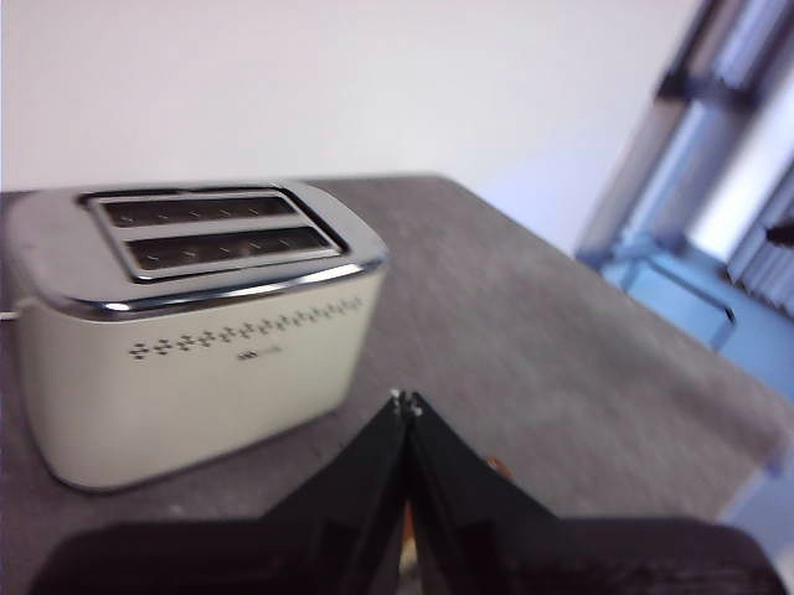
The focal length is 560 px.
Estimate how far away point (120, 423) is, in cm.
36.2
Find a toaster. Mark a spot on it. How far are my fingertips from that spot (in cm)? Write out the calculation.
Where the fingertips would meet: at (406, 411), depth ≈ 13.3 cm
Toaster: at (187, 322), depth ≈ 34.3 cm
Ahead = object depth - fingertip depth = 34.3 - 13.3 = 21.0 cm
Right of the fingertips ≈ -13.2 cm
Down from the fingertips ≈ -1.2 cm
Total distance = sqrt(ahead^2 + right^2 + down^2) = sqrt(21.0^2 + (-13.2)^2 + (-1.2)^2) = 24.8 cm
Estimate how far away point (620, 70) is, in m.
1.329
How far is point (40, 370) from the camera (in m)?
0.346
